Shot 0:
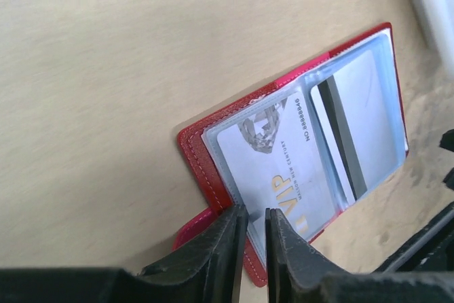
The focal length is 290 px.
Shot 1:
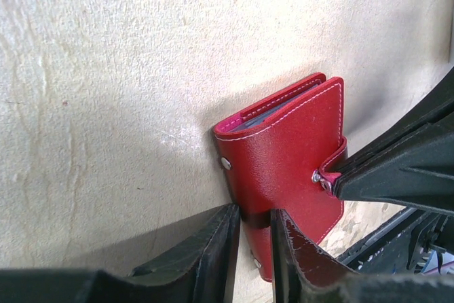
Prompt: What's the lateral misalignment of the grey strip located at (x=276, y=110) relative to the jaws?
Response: 0.4 inches right

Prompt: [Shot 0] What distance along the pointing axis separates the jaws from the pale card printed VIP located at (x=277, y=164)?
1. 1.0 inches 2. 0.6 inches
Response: 1

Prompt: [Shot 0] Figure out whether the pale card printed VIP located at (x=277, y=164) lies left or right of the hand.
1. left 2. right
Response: 2

